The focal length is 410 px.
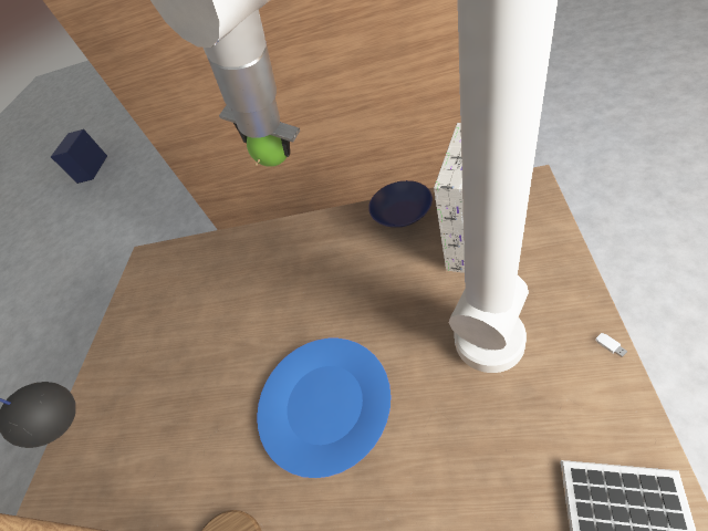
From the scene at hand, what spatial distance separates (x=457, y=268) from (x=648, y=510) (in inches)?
16.89

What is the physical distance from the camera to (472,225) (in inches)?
16.83

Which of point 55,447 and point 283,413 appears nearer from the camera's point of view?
point 283,413

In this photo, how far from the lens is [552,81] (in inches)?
93.03

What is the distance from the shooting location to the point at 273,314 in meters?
0.830

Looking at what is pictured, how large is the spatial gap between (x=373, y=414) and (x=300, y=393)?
13.8cm

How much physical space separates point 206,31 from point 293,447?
569 millimetres

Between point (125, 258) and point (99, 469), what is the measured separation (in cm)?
193.5

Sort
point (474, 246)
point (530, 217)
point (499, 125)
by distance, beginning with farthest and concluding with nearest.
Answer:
point (530, 217), point (474, 246), point (499, 125)

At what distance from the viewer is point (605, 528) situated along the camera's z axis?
484mm

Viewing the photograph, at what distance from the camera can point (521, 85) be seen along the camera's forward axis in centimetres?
29.5

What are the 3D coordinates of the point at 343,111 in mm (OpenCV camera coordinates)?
(-30, -439, 1170)

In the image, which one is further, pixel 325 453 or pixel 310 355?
pixel 310 355

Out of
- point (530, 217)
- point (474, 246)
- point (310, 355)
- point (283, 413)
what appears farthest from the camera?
point (530, 217)

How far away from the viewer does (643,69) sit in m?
2.221

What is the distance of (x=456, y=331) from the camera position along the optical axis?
60.5cm

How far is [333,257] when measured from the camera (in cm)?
88.3

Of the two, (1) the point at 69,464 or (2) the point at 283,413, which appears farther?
(1) the point at 69,464

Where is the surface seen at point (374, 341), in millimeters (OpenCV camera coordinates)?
(37, 135, 734)

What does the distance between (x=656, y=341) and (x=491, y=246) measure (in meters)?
1.294

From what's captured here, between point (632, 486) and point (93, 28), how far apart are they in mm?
1379

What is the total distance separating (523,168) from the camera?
35.9 cm

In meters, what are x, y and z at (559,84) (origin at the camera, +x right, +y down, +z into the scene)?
(1.162, -1.024, 2.329)
